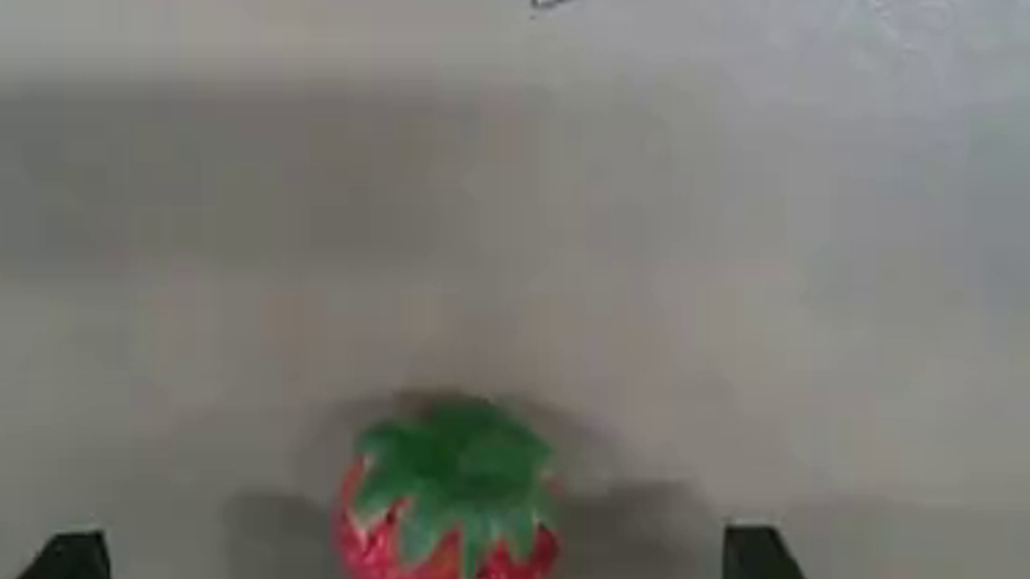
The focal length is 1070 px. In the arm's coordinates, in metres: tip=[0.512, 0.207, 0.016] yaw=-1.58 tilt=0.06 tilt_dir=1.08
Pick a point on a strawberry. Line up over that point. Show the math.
Strawberry: at (446, 514)
Going straight down, the gripper lands at: (426, 538)
Offset right in the picture ≈ 0.004 m
Offset up in the picture ≈ 0.007 m
Picture right, in the arm's axes = (cos(yaw), sin(yaw)) = (cos(-1.58), sin(-1.58)) = (-0.009, -1.000)
Picture up, in the arm's axes = (-sin(yaw), cos(yaw)) = (1.000, -0.009)
Move = offset right · picture right + offset up · picture up = 0.004 · (-0.009, -1.000) + 0.007 · (1.000, -0.009) = (0.007, -0.004) m
Target = tip + move = (0.512, 0.207) + (0.007, -0.004) = (0.519, 0.203) m
Length of the move = √(0.007² + (-0.004)²) = 0.008 m
Lined up before moving (within 0.02 m)? 0.008 < 0.02, so yes
